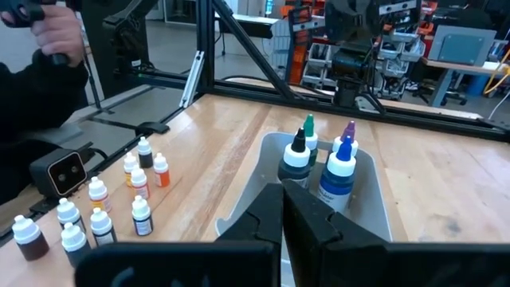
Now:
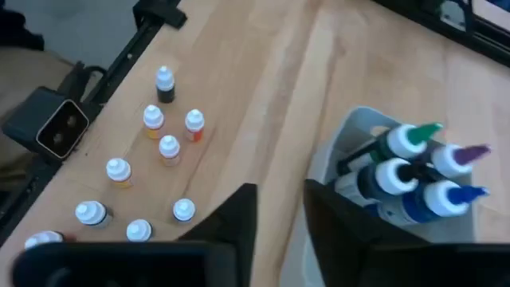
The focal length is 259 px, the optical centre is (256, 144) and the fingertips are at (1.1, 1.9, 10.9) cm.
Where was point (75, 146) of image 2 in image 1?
[72, 191]
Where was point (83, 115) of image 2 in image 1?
[83, 168]
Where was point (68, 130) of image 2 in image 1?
[71, 174]
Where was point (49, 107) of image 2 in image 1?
[62, 154]
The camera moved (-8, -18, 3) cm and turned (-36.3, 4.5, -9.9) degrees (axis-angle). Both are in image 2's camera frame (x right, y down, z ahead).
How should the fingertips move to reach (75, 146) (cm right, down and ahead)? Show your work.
Match in image 1: (72, 191)
Lens distortion: small
Without the rotation = (72, 191) rotated by (36.3, -4.5, 9.9) degrees = (19, -29)
Parallax in y = -29 - 146 = -175 px
Pixels from centre = -29 - 144 = -173 px
Depth = (focal length · move down - pixels from centre · move ahead) / parallax = (259 · (-18) - (-173) · 3) / (-175) = (-4662 - (-519)) / (-175) = -4143 / (-175) = 23.7 cm
Right of the camera ≈ -16.8 cm
Down from the camera ≈ 0.1 cm
From the fingertips = (right, down, depth) - fingertips = (-16.8, 0.1, 23.7) - (1.1, 1.9, 10.9) = (-17.9, -1.8, 12.8) cm
Between the fingers? no
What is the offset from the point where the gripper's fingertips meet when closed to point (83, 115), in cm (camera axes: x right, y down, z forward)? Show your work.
Match in image 1: (83, 168)
Lens distortion: small
Without the rotation = (83, 168) rotated by (36.3, -4.5, 9.9) degrees = (24, -61)
Parallax in y = -61 - 115 = -176 px
Pixels from centre = -61 - 144 = -205 px
Depth = (focal length · move down - pixels from centre · move ahead) / parallax = (259 · (-18) - (-205) · 3) / (-176) = (-4662 - (-615)) / (-176) = -4047 / (-176) = 23.0 cm
Right of the camera ≈ -15.6 cm
Down from the camera ≈ -2.6 cm
From the fingertips = (right, down, depth) - fingertips = (-15.6, -2.6, 23.0) - (1.1, 1.9, 10.9) = (-16.7, -4.5, 12.1) cm
Between the fingers? no
